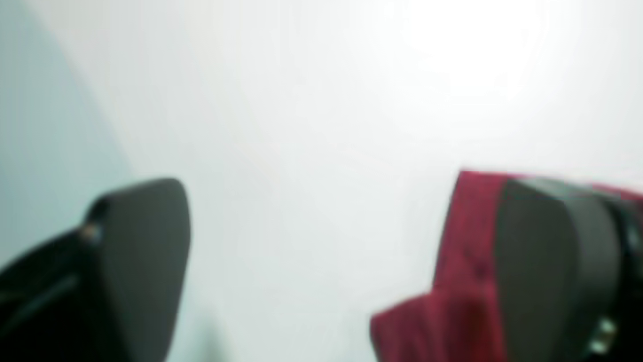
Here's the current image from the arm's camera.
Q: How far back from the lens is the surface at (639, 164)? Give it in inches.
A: 6.1 inches
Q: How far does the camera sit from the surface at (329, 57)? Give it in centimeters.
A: 18.7 centimeters
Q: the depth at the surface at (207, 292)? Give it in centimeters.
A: 18.6 centimeters
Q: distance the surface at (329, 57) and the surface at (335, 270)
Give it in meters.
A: 0.080 meters
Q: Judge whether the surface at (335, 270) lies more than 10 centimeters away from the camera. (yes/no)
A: yes
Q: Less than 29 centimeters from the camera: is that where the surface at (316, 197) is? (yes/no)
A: yes
